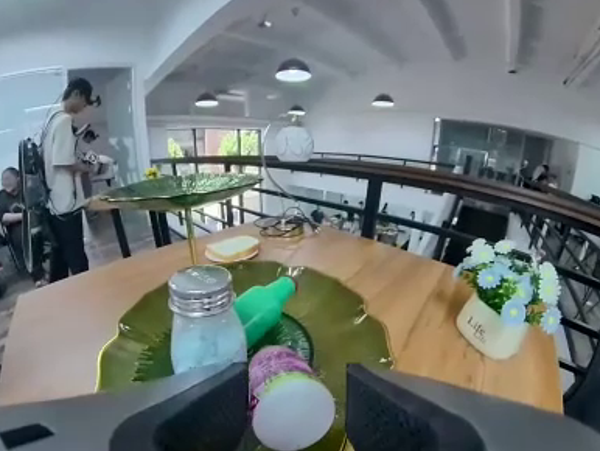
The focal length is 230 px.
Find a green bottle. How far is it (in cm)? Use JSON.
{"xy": [260, 305], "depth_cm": 18.0}
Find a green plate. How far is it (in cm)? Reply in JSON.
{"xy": [325, 316], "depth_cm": 19.0}
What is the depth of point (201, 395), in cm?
6.6
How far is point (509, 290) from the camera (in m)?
0.27
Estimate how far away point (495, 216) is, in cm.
350.0
